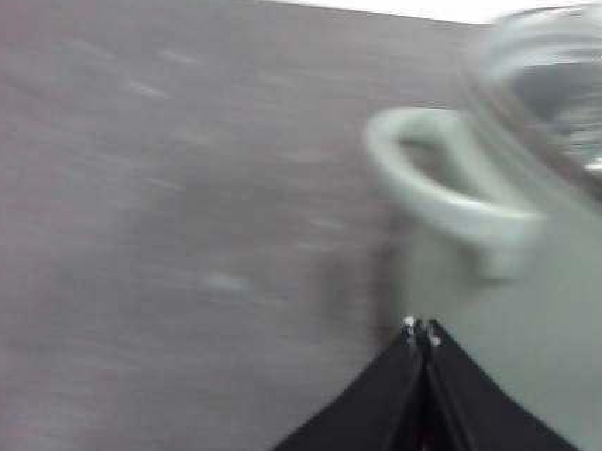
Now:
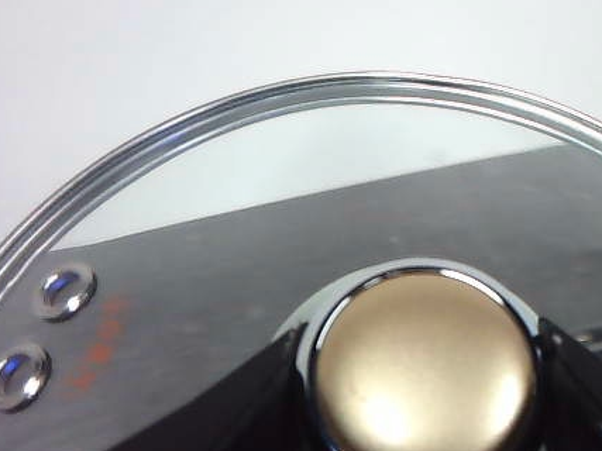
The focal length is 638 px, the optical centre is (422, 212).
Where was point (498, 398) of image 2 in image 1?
moved
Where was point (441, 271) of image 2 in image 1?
moved
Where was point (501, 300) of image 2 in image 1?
moved
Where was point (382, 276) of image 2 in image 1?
moved
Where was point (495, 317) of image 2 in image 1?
moved
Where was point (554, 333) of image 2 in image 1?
on the gripper
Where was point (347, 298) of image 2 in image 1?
moved
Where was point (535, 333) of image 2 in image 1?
on the gripper
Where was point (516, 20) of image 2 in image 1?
out of view
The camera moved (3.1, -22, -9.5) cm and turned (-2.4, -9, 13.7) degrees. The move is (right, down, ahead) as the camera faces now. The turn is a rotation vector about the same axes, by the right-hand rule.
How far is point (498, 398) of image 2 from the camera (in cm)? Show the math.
Match in image 1: it moved, so can't triangulate
Depth by eye ≈ 10.3 cm
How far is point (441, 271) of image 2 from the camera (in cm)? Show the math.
Match in image 1: it moved, so can't triangulate
Depth by eye ≈ 11.7 cm
